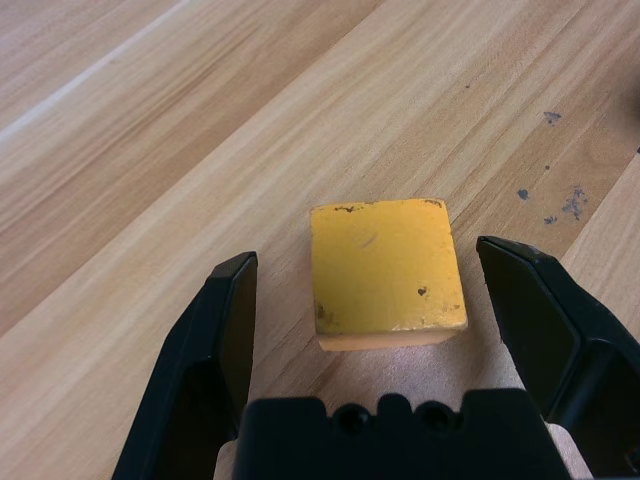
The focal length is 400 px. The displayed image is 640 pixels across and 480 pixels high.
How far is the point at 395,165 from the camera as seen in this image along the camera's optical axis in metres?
0.166

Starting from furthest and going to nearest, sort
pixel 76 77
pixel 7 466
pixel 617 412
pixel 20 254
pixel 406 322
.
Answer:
pixel 76 77 → pixel 20 254 → pixel 7 466 → pixel 406 322 → pixel 617 412

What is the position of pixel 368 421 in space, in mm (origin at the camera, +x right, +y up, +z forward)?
(7, -28, 60)

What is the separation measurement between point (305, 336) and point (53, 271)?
0.341 ft

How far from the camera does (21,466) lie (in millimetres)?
128

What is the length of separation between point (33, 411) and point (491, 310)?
0.536 feet

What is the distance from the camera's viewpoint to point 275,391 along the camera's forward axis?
133mm

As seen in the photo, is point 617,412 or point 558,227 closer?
point 617,412

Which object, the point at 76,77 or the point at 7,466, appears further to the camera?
the point at 76,77

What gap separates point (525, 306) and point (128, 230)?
14.5cm

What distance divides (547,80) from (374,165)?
9.1 centimetres

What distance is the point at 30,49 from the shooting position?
0.207m

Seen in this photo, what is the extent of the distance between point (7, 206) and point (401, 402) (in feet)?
0.613

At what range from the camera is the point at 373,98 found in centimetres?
18.0

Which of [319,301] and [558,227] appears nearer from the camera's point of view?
[319,301]

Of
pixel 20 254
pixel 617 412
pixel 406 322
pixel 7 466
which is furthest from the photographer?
pixel 20 254

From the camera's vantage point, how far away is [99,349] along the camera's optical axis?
142 mm

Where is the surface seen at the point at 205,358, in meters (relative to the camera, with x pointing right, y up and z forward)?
(-0.023, -0.023, 0.077)

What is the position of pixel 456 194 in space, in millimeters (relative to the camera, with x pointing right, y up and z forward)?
(54, 19, 159)

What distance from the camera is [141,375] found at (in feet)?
0.450

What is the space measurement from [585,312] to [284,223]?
0.348ft

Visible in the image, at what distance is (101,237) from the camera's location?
160mm

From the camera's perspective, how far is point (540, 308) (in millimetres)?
88
